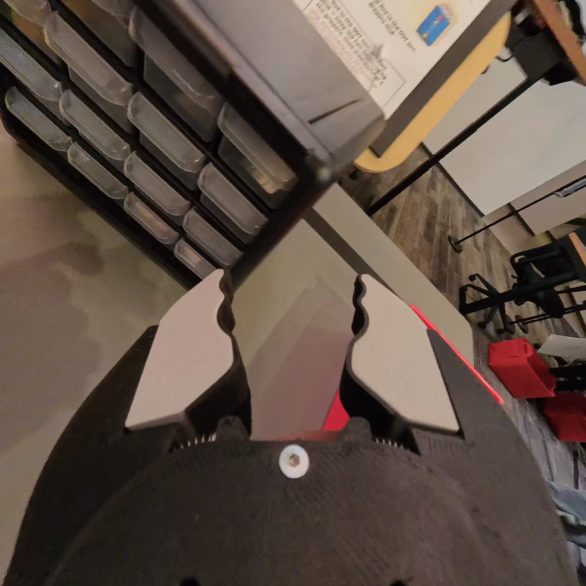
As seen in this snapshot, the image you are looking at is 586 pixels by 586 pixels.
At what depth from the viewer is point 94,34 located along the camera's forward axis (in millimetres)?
148

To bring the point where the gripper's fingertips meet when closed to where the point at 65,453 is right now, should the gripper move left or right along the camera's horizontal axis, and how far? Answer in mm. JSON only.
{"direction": "left", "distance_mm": 50}

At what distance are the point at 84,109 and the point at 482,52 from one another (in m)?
0.408

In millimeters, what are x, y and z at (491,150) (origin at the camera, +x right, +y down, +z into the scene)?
(2756, -1985, 3412)

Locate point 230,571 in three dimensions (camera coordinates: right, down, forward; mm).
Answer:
(-9, 42, 37)

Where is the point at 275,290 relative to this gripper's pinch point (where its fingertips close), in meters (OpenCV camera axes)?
(-0.025, 0.006, 0.207)

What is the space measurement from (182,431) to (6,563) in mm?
222

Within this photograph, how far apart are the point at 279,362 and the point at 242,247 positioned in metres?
0.163

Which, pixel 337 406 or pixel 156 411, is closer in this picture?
pixel 156 411

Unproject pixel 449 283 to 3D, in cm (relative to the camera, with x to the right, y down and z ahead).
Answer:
(152.9, -9.4, 240.3)

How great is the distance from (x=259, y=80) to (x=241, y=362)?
5.26 inches

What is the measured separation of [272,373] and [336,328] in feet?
0.439

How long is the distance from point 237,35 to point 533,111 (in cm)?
463.1

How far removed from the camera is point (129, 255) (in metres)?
0.264

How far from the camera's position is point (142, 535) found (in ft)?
0.131

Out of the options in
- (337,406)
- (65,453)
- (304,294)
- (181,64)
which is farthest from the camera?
(304,294)

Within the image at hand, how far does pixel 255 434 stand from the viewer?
0.855 ft

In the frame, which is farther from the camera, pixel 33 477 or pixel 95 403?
pixel 33 477

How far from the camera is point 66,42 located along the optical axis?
0.152 m

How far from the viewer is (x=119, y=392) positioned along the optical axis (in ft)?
0.215

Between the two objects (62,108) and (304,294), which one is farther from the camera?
(304,294)

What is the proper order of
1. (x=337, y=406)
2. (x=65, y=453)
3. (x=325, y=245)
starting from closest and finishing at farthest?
1. (x=65, y=453)
2. (x=337, y=406)
3. (x=325, y=245)

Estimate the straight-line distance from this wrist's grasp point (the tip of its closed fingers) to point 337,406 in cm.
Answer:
24.9

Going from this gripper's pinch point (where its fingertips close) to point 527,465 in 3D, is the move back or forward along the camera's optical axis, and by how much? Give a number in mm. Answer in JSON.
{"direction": "back", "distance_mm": 91}

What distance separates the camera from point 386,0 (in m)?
0.260

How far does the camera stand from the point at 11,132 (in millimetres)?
232

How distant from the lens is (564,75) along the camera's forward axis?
41.07 inches
